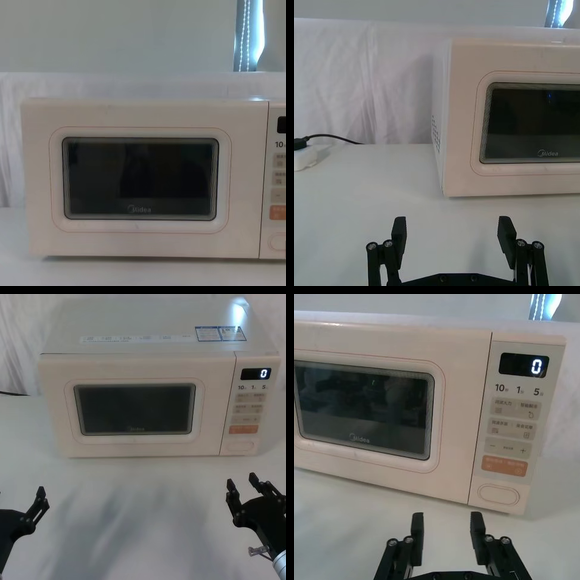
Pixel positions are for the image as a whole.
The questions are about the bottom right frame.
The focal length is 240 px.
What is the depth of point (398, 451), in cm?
36.1
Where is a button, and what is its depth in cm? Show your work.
Position in the image: (497, 494)
Edge pixels: (477, 490), (518, 498)
Apparent size = √((518 − 477)² + (498 − 490)²) = 42 px
Physical size ≈ 5.8 cm
Depth = focal length × physical size / apparent size = 240 × 5.8 / 42 = 33.1 cm
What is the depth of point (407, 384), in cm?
31.7
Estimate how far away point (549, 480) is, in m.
0.471
